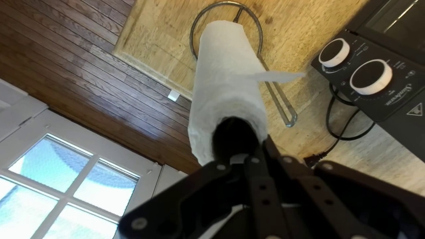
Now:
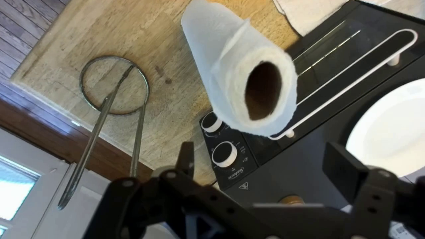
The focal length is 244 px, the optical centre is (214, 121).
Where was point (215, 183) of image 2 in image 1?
[333, 149]
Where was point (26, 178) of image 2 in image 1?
[128, 182]
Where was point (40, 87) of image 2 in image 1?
[139, 53]
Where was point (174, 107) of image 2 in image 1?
[277, 54]
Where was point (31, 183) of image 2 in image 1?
[133, 184]
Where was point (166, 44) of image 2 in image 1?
out of view
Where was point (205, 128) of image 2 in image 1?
[326, 63]
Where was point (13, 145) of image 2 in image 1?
[116, 151]
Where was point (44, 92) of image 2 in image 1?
[144, 58]
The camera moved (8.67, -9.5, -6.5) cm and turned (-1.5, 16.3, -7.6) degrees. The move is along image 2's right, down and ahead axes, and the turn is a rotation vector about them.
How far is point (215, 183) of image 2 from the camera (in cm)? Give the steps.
Match in image 1: (333, 149)
Lens distortion: small
With the camera's turn undone = (333, 149) rotated by (1.5, -16.3, 7.6) degrees = (252, 150)
Disparity in x = 252 - 215 = 37 px
Pixels from centre = 252 - 214 = 38 px
Depth = (focal length * move right - pixels from centre * move ahead) / disparity = (244 * 8.67 - 38 * (-6.5)) / 37 = (2115.48 - (-247)) / 37 = 2362.48 / 37 = 63.9 cm
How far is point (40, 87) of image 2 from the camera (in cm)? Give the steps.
Match in image 1: (139, 53)
Lens distortion: small
With the camera's turn undone = (139, 53) rotated by (1.5, -16.3, 7.6) degrees = (65, 20)
Disparity in y = 20 - 87 = -67 px
Pixels from centre = 20 - 121 = -101 px
Depth = (focal length * move down - pixels from centre * move ahead) / disparity = (244 * (-9.5) - (-101) * (-6.5)) / (-67) = (-2318 - 656.5) / (-67) = -2974.5 / (-67) = 44.4 cm
